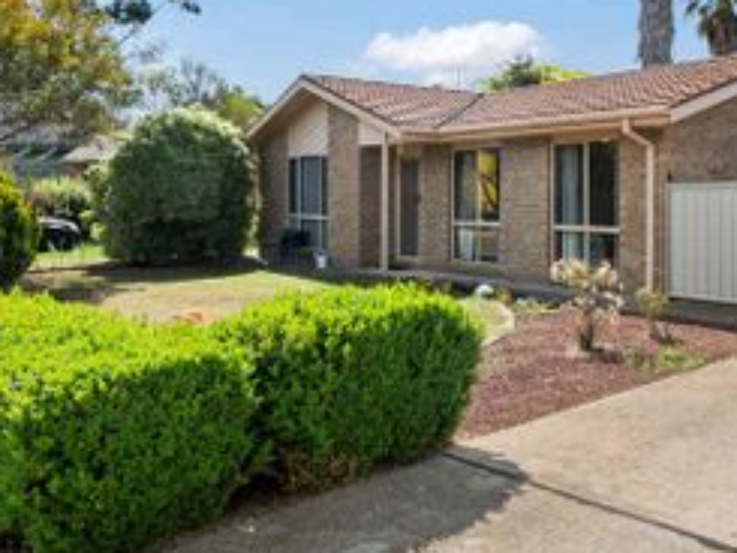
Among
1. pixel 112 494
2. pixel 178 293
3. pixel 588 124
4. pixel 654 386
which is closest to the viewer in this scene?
pixel 112 494

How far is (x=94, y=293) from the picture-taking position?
16.1 metres

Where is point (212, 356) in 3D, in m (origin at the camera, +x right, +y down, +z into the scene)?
(-0.76, 0.39, 4.68)

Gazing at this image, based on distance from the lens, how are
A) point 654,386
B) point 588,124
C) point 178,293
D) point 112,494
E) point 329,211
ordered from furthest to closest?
point 329,211, point 178,293, point 588,124, point 654,386, point 112,494

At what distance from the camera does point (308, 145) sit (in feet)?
64.5

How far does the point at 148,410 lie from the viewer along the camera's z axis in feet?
14.5

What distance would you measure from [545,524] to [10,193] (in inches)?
429

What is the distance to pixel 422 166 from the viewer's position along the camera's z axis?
54.9 ft

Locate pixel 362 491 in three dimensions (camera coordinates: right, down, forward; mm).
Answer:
(10, 1243, 5210)

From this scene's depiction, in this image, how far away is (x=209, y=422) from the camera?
4648 millimetres

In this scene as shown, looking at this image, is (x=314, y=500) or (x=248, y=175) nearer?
(x=314, y=500)

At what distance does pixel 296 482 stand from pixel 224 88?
158 feet

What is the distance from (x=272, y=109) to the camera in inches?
785

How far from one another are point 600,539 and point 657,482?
89cm

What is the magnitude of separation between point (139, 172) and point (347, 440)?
1526cm

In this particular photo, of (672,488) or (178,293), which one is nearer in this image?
(672,488)

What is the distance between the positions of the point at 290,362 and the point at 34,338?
1.37m

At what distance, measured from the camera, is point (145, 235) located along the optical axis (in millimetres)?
19723

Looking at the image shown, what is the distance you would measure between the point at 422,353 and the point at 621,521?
1.70 m

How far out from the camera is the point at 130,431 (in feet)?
14.3

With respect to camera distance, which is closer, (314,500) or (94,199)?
(314,500)

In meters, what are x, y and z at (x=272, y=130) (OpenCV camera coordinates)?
(-2.21, -3.60, 21.04)

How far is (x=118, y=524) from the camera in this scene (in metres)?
4.45
